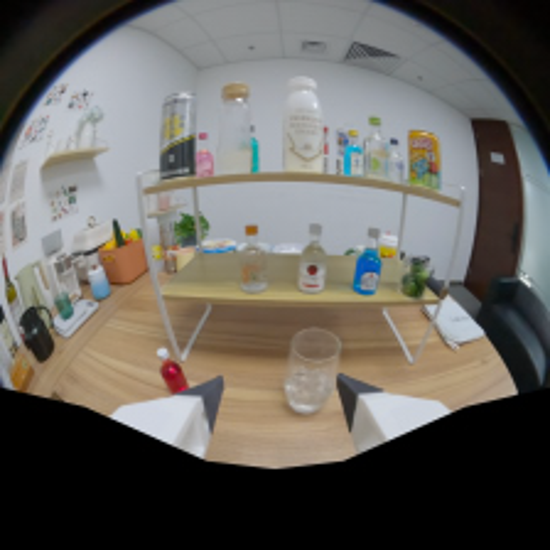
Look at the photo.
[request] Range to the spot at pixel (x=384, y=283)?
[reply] 34.1 cm
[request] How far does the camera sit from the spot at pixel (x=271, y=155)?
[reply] 179.3 cm
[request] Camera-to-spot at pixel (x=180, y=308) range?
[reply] 55.5 cm
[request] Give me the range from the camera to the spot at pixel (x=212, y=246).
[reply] 70.7 cm
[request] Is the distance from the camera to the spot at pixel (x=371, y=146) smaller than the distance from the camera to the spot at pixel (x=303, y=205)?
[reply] Yes
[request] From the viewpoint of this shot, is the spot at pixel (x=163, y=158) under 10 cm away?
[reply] No
